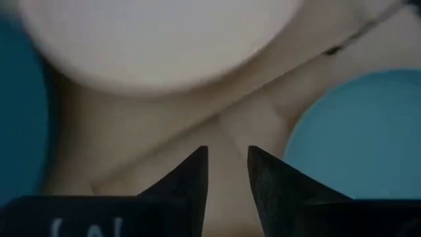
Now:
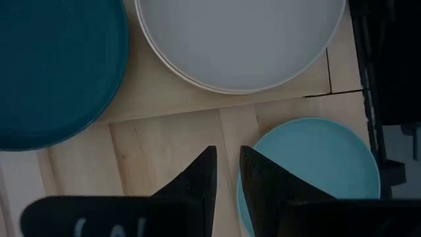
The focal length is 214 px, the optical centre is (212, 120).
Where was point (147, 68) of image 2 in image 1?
[97, 100]
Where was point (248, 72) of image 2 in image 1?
[226, 45]
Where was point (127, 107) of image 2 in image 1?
[89, 160]
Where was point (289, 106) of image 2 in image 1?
[313, 77]
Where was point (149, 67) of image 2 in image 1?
[99, 97]
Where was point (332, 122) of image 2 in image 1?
[388, 73]
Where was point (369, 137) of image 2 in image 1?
out of view
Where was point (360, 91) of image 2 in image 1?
[413, 15]
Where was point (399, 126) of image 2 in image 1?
out of view
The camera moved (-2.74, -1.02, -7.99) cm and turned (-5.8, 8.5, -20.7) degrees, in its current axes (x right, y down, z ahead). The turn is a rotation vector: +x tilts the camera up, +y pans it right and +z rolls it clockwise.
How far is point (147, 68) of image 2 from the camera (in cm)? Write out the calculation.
Match in image 1: (97, 100)
Lens distortion: small
With the camera's turn undone = (97, 100) rotated by (5.8, -8.5, 20.7) degrees = (70, 25)
Disparity in x = 70 − 147 = -77 px
Pixels from centre = 70 − 212 = -142 px
Depth = (focal length × move right − pixels from centre × move ahead) / disparity = (214 × (-2.74) − (-142) × (-7.99)) / (-77) = (-586.36 − 1134.58) / (-77) = -1720.94 / (-77) = 22.3 cm
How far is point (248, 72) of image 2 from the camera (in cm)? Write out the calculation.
Match in image 1: (226, 45)
Lens distortion: small
With the camera's turn undone = (226, 45) rotated by (5.8, -8.5, 20.7) degrees = (225, 25)
Disparity in y = 25 − 72 = -47 px
Pixels from centre = 25 − 120 = -95 px
Depth = (focal length × move down − pixels from centre × move ahead) / disparity = (214 × (-1.02) − (-95) × (-7.99)) / (-47) = (-218.28 − 759.05) / (-47) = -977.33 / (-47) = 20.8 cm
